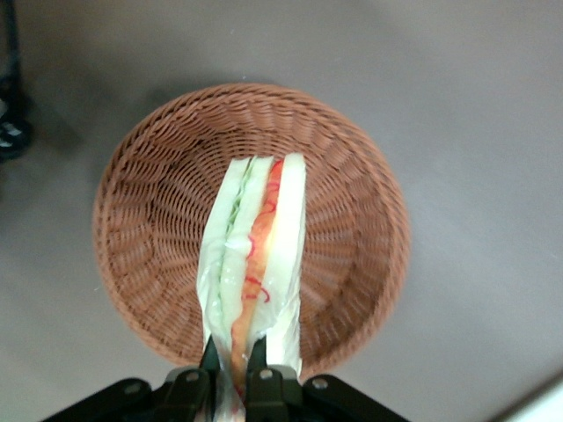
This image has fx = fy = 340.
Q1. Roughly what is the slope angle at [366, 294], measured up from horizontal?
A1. approx. 60°

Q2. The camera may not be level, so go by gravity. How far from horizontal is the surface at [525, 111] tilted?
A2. approx. 0°

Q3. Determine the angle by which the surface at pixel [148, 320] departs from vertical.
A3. approx. 30°

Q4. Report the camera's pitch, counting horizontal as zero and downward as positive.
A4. approx. 77°

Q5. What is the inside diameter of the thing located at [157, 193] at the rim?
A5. approx. 10.5 in

